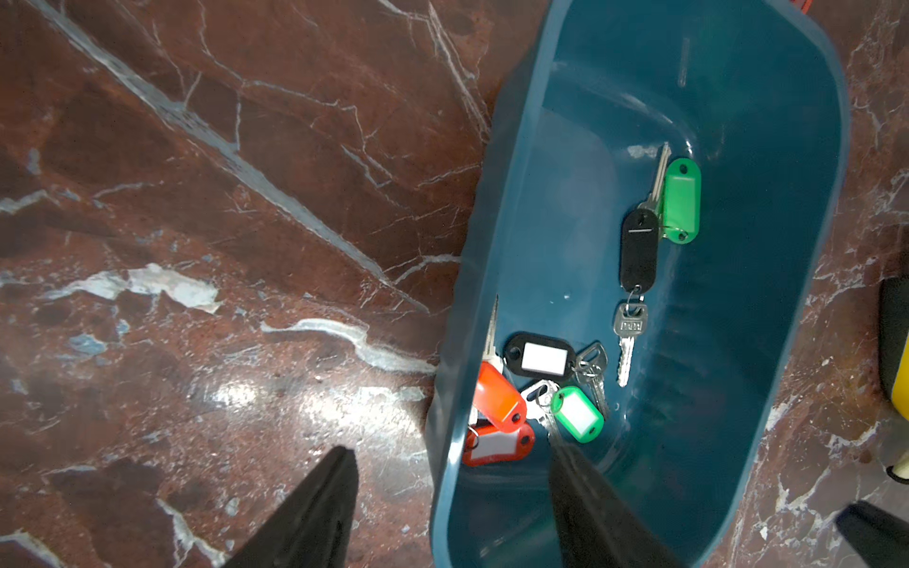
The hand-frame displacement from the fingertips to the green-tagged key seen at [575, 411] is 7.6 cm to the right, 6.6 cm down and 7.9 cm forward.
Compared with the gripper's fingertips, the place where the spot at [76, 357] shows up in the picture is higher.
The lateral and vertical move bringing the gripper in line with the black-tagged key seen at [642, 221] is 11.4 cm to the right and 3.2 cm up.
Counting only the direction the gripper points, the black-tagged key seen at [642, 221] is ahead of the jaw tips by 12.3 cm.
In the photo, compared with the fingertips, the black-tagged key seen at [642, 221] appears higher.
